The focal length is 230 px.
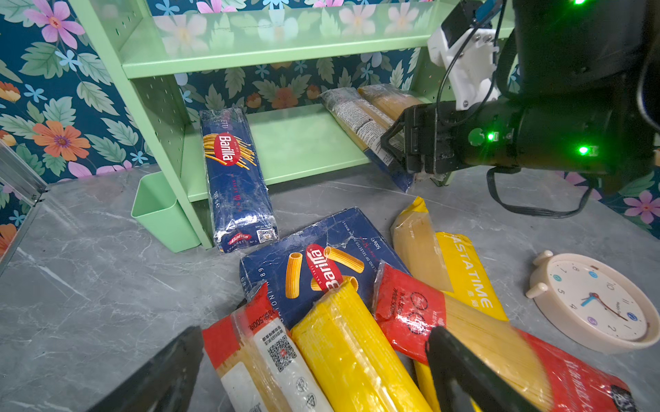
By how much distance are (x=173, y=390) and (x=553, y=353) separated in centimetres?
38.1

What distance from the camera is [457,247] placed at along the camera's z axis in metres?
0.376

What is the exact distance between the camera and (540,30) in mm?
139

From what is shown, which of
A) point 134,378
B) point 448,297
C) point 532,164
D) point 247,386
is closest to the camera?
point 134,378

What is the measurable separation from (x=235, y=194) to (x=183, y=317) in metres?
0.207

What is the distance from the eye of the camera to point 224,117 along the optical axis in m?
0.375

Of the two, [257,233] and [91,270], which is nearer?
[257,233]

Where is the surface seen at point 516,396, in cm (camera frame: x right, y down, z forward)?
(5.1, 4.5, 5.9)

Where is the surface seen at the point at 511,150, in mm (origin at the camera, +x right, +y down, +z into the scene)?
(156, -43, 185)

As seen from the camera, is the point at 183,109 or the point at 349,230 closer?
the point at 349,230

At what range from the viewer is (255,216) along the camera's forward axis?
0.241 meters

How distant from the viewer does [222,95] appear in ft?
1.796

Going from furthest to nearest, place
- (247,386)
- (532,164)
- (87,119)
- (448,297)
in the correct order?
(87,119) > (448,297) > (247,386) > (532,164)

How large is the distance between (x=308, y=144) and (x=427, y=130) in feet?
0.661

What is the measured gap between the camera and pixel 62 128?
484 millimetres

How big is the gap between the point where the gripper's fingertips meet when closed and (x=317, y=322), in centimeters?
17.0

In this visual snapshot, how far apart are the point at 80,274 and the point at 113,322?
118 millimetres

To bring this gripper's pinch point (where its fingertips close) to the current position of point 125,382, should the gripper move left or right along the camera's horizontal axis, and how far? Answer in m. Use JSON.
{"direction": "left", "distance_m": 0.054}

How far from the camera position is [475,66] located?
0.220 meters

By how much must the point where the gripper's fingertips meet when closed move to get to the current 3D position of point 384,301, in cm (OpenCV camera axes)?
(8.0, 5.1, 17.3)

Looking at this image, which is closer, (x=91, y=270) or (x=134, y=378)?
(x=134, y=378)

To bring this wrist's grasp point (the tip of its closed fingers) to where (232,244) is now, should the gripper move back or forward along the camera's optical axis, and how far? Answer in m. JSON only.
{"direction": "forward", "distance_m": 0.153}

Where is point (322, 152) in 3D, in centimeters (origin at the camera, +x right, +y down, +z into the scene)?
(1.0, -8.5, 37.5)

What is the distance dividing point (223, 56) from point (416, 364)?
0.368 meters

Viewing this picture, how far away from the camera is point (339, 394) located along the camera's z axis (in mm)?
224

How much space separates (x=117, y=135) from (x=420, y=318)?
685 millimetres

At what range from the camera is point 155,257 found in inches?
15.58
